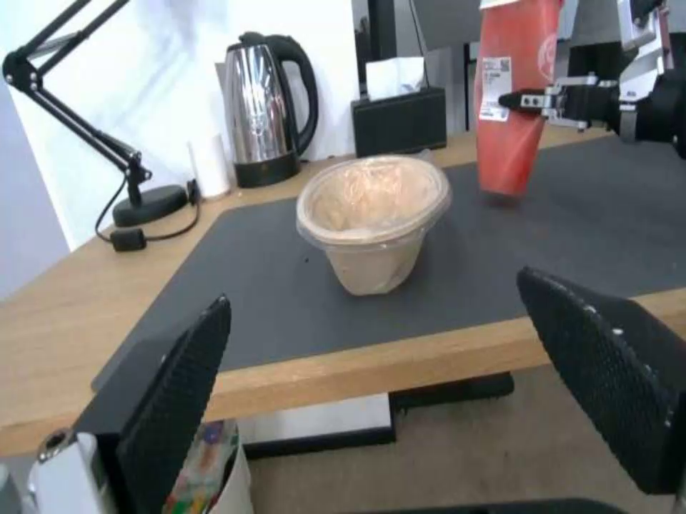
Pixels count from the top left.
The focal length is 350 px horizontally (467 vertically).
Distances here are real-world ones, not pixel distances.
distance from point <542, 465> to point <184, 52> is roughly 53.1 inches
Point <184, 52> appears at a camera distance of 32.6 inches.
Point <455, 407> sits 51.5 inches from the camera.
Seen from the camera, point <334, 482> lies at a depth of 45.0 inches.
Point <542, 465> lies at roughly 42.6 inches from the camera.
